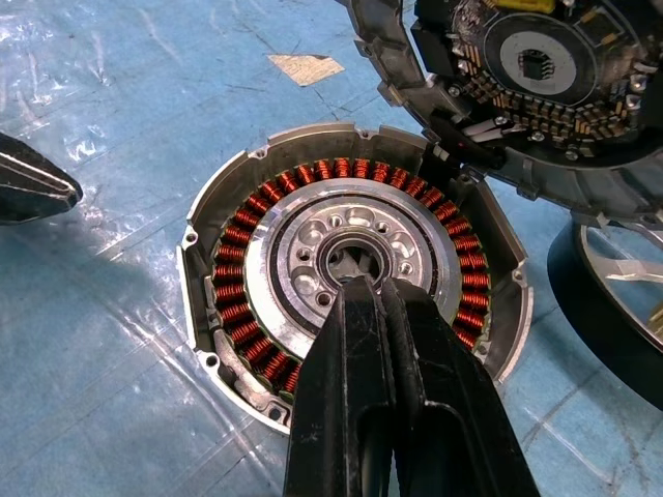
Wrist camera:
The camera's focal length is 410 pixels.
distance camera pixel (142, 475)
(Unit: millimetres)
approximately 111 millimetres
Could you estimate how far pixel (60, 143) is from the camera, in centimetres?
approximately 16.5 centimetres
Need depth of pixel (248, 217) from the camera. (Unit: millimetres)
approximately 122 millimetres
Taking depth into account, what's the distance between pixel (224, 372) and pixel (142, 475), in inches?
approximately 1.7 inches
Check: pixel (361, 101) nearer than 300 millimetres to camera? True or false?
true
